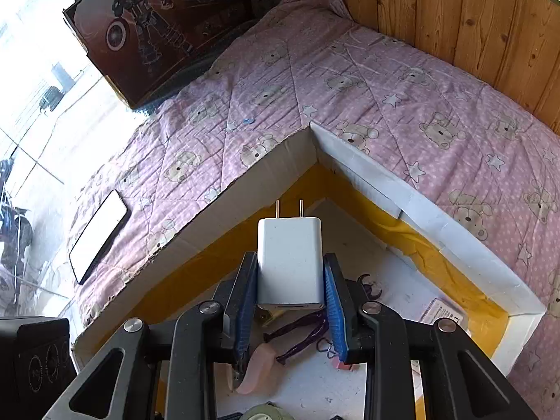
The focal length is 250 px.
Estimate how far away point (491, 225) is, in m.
0.226
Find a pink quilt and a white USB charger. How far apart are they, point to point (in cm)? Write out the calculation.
Pink quilt: pixel (413, 87), depth ≈ 34.8 cm
White USB charger: pixel (289, 261), depth ≈ 11.3 cm
Offset in the image plane ≈ 28.3 cm
Depth offset = 34.8 − 11.3 = 23.5 cm
Total distance = √(offset in the image plane² + depth offset²) = √(28.3² + 23.5²) = 36.8 cm
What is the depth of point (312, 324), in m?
0.220
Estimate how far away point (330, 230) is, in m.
0.268
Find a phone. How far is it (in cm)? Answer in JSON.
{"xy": [97, 236], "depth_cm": 34.4}
